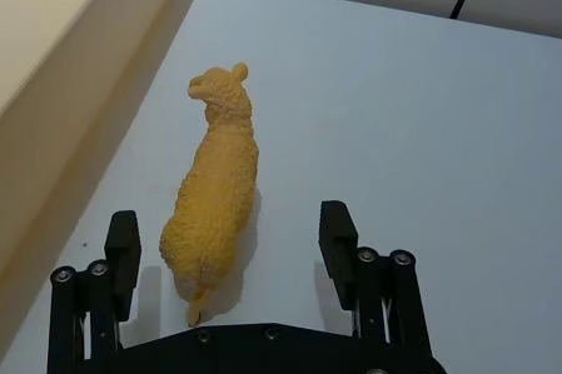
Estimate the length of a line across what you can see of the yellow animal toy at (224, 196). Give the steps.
True size ≈ 2.7 cm
Opposite edges: (179, 188), (253, 201)
Apparent size = sqrt((253 - 179)^2 + (201 - 188)^2) = 75 px
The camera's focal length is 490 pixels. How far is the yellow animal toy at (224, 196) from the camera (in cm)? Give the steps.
Depth = focal length * true size / apparent size = 490 * 2.7 / 75 = 17.6 cm
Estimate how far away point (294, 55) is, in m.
0.302
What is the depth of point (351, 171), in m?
0.247
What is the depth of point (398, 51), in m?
0.307
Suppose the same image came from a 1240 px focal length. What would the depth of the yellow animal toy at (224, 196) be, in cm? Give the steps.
Depth = focal length * true size / apparent size = 1240 * 2.7 / 75 = 44.6 cm
